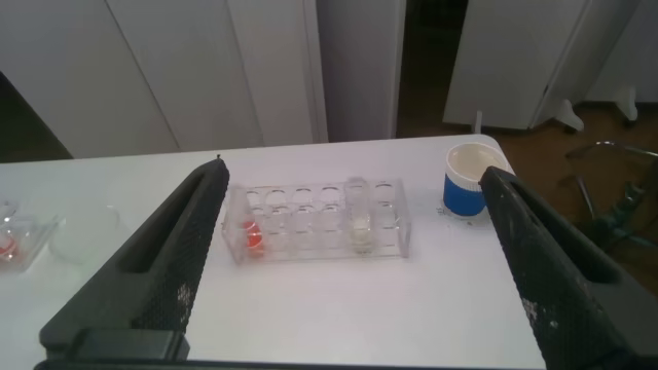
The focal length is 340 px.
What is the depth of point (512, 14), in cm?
126.0
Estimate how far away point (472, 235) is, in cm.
46.4
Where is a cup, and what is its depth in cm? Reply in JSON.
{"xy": [471, 157], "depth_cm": 45.2}
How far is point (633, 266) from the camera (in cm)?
113.1
